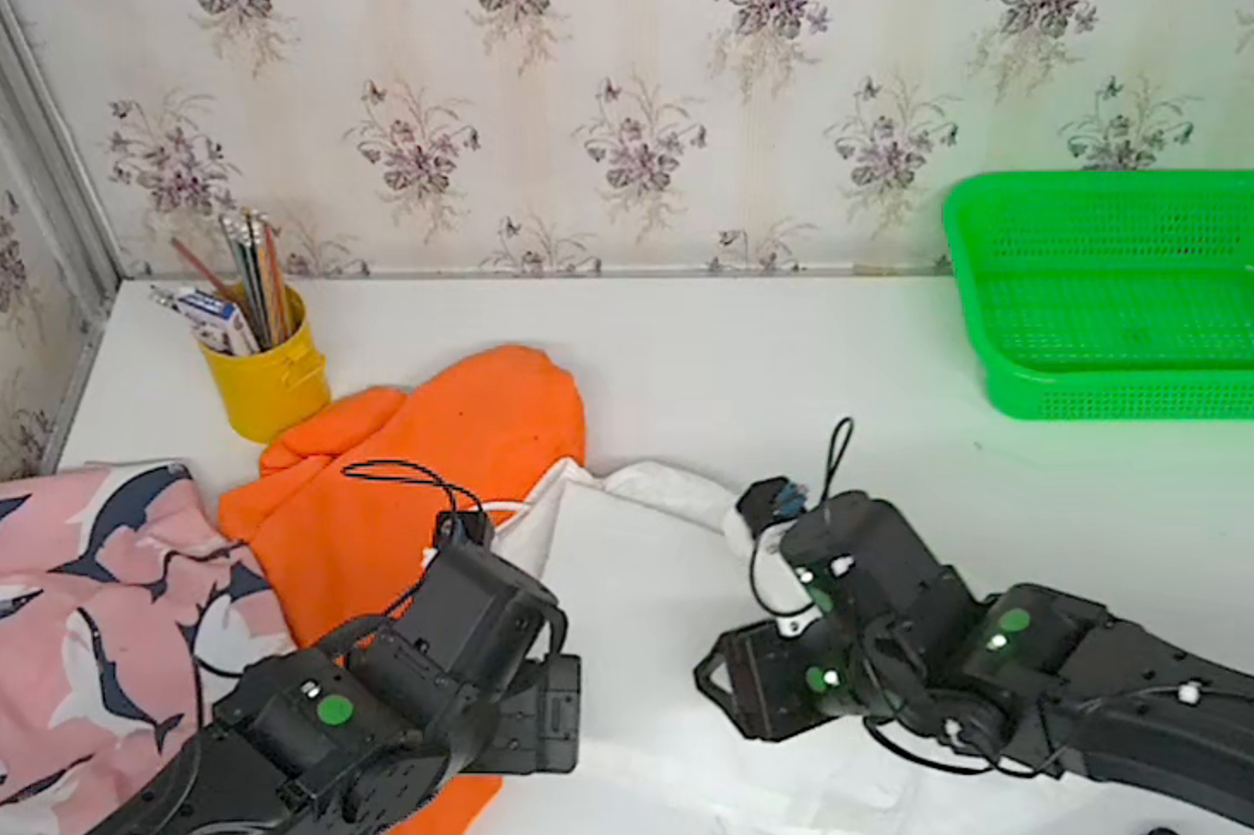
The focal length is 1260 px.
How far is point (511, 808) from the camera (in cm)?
90.7
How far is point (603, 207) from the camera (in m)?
1.219
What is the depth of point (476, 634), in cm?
59.6
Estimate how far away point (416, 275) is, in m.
1.252
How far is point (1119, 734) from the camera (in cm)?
54.5
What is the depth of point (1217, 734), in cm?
54.1
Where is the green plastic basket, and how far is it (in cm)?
(1091, 298), 122.7 cm
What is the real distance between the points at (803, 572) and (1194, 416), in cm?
67.1
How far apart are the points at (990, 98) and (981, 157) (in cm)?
6.7
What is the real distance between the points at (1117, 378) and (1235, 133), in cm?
29.0
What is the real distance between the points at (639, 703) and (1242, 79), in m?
0.765
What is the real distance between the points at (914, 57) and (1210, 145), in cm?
30.4
